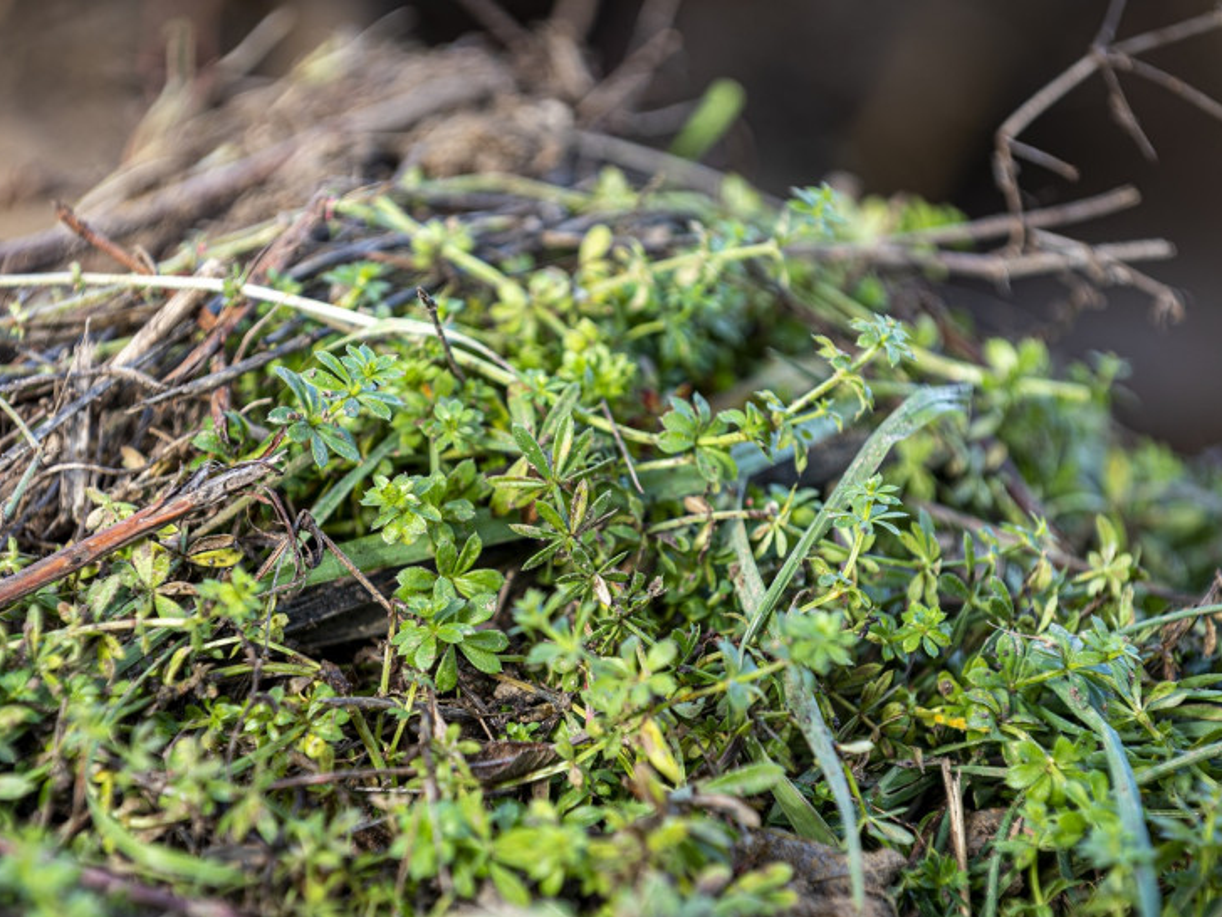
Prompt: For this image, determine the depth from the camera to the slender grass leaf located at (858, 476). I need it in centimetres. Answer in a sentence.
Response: The distance between the lens and the slender grass leaf located at (858, 476) is 22.5 centimetres.

